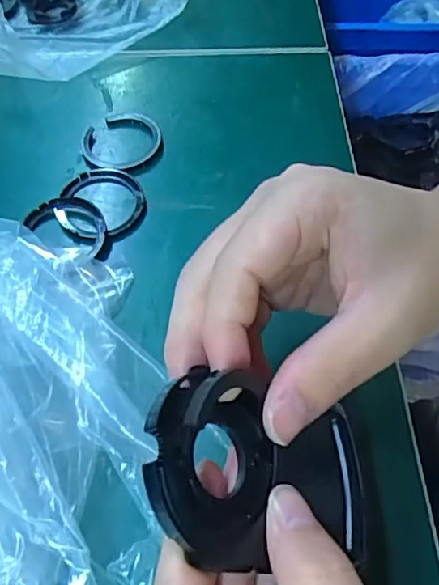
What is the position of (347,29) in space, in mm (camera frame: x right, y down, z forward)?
(213, -437, 895)

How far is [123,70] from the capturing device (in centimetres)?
38.2

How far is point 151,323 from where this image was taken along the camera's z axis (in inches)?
11.07

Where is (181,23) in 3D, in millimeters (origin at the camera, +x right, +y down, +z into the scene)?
(-29, -206, 408)

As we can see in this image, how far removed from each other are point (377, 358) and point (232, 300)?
0.05 metres

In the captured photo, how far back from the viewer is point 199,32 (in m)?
0.41

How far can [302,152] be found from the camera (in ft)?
1.12

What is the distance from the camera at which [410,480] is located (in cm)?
24.8

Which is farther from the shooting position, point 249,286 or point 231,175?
point 231,175

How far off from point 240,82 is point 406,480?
270mm

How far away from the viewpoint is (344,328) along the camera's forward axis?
0.18m

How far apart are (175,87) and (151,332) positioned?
18.7 centimetres

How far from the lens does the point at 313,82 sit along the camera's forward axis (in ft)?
1.25

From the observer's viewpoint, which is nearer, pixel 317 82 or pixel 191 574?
pixel 191 574

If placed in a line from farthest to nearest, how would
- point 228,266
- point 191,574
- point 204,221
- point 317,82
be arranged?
point 317,82 > point 204,221 > point 228,266 > point 191,574

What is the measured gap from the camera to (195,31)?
0.41 m

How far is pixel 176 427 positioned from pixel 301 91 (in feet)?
0.93

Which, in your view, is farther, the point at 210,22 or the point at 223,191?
the point at 210,22

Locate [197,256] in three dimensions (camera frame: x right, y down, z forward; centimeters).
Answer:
(-0.8, -1.3, 19.8)

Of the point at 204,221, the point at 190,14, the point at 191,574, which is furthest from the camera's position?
the point at 190,14

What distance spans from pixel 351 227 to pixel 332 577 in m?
0.10

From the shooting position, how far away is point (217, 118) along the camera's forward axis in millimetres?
363

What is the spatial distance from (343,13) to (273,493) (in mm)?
1262
